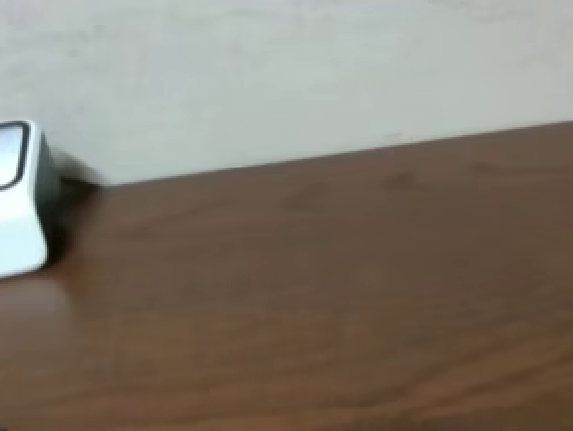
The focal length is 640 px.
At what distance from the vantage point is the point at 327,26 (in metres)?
0.559

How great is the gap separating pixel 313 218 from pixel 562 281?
19.7cm

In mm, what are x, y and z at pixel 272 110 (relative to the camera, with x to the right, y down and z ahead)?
(-11, -96, 593)

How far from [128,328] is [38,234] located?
123mm

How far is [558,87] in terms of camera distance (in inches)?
23.03

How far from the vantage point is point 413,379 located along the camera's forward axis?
33.4cm

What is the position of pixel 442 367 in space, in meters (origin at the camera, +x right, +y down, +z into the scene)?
(0.086, 0.083, 0.338)

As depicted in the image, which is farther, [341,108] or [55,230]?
[341,108]

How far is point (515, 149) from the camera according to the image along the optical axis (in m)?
0.568

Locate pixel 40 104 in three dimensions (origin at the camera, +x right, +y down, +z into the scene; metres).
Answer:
(-0.219, -0.098, 0.589)

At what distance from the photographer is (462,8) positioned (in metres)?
0.552

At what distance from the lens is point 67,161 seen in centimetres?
61.5

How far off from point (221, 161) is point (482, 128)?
0.251 meters

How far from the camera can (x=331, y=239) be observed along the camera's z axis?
0.476 meters

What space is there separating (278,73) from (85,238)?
0.722 feet

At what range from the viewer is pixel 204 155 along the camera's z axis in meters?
0.613

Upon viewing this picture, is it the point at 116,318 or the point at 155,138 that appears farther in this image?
the point at 155,138

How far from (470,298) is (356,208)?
5.93 inches

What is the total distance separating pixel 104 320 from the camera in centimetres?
42.9

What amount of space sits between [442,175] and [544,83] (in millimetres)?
144

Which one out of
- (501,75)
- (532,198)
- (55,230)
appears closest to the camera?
(532,198)

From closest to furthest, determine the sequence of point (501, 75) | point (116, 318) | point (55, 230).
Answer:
point (116, 318), point (55, 230), point (501, 75)

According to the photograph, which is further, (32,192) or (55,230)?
(55,230)
